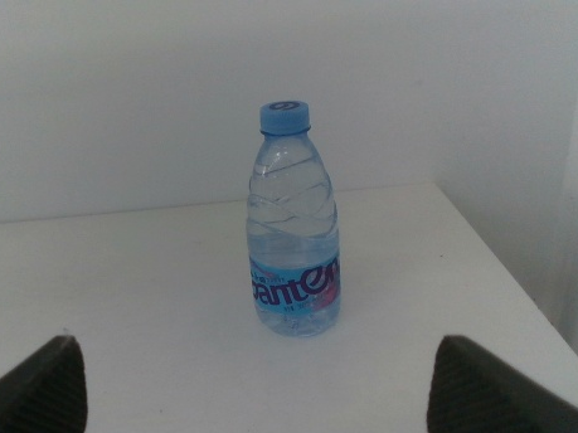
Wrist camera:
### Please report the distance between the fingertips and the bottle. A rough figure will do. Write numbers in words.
Twenty-six centimetres

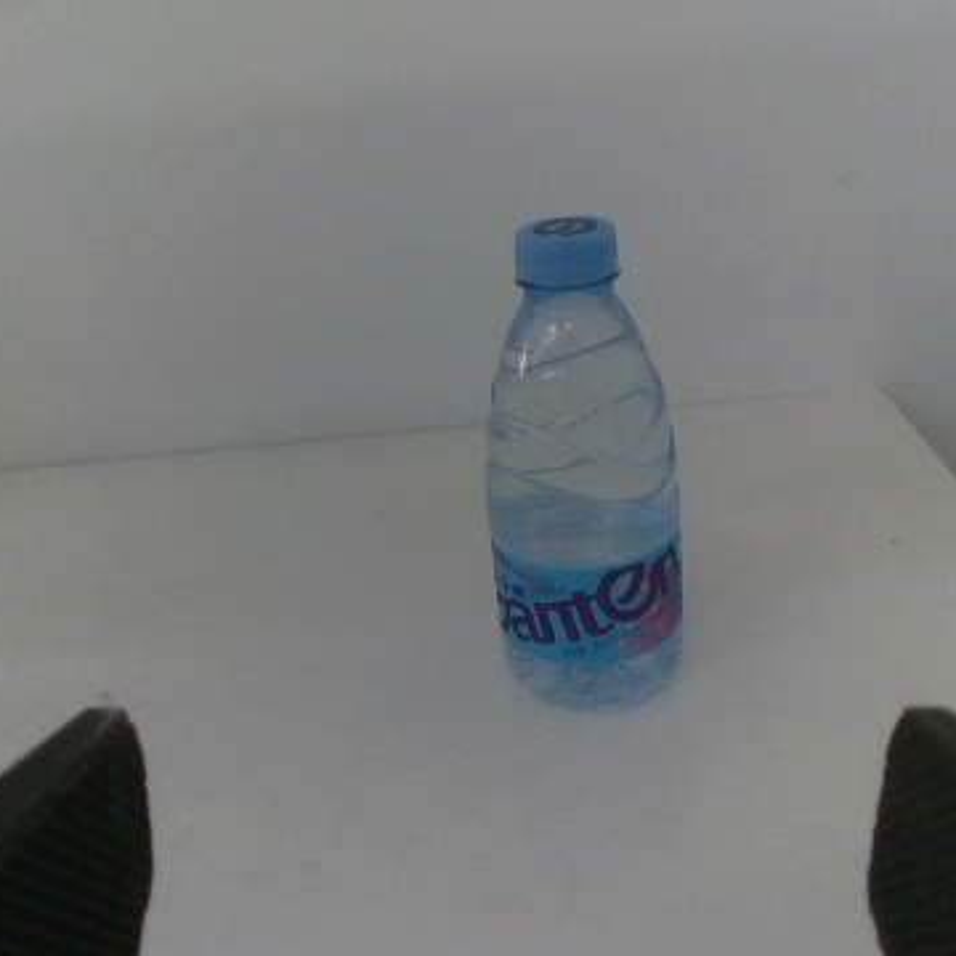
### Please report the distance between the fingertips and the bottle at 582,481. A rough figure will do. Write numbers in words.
Twenty-six centimetres

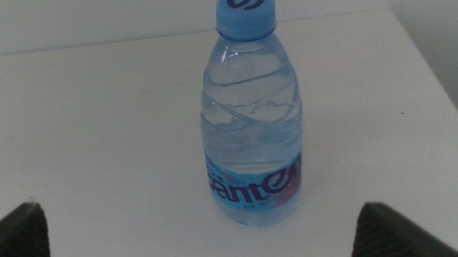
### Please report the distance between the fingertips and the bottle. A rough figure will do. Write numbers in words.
Seventeen centimetres

